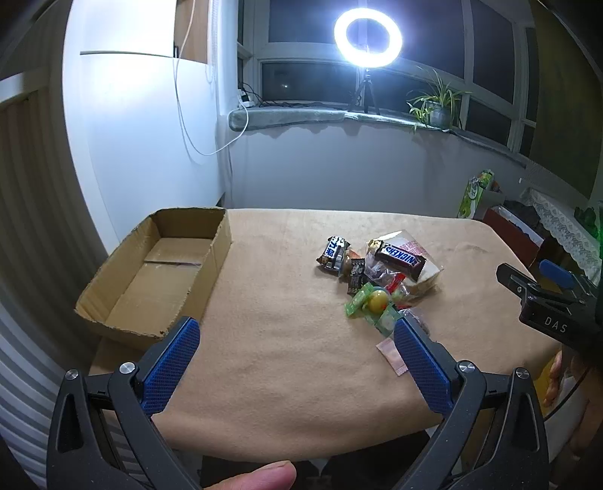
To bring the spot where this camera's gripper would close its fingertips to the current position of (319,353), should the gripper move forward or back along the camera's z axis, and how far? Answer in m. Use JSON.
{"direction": "forward", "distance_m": 0.116}

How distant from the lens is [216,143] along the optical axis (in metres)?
0.759

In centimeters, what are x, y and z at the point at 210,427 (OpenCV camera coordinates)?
(-8.6, 17.6, 16.9)

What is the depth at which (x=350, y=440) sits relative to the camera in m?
0.167

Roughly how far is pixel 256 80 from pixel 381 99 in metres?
0.853

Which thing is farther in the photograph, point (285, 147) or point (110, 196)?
point (285, 147)

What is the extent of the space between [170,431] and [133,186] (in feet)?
1.299

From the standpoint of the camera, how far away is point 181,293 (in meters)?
0.306

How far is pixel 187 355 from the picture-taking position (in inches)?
3.51

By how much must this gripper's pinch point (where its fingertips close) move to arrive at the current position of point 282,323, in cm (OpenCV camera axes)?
(-1.8, 5.5, 14.9)

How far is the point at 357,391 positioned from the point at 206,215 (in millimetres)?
360

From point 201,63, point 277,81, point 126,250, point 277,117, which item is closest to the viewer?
point 126,250

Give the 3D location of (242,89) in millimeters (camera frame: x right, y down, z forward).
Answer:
(-280, -827, 956)

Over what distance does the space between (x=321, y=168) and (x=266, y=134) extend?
249 millimetres

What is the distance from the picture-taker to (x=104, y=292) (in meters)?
0.253

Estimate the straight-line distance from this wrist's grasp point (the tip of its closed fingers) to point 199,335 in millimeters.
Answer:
56

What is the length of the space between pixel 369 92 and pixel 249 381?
98.6cm

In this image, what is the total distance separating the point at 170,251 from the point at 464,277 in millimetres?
537

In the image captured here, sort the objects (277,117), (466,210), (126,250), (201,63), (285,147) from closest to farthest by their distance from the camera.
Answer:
(126,250) → (201,63) → (277,117) → (285,147) → (466,210)

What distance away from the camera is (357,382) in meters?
0.216

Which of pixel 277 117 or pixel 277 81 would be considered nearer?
pixel 277 117

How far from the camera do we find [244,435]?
0.168 meters

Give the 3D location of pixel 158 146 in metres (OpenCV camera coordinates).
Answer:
(-0.302, -0.229, 0.404)

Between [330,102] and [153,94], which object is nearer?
[153,94]

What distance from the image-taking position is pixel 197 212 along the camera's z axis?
0.389 m

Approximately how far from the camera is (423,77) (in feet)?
3.688

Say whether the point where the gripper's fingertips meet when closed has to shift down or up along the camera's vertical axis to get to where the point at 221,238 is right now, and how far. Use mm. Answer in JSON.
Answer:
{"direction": "up", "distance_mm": 54}
